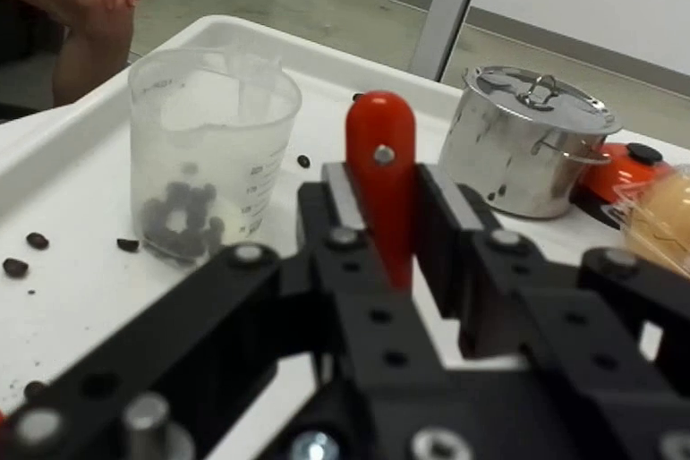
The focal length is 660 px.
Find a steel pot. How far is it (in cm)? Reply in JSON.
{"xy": [532, 127], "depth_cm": 38.6}
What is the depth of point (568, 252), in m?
0.388
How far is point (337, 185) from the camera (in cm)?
15.3
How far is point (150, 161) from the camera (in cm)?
29.5
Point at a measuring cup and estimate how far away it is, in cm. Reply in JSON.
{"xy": [214, 98], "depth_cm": 35.2}
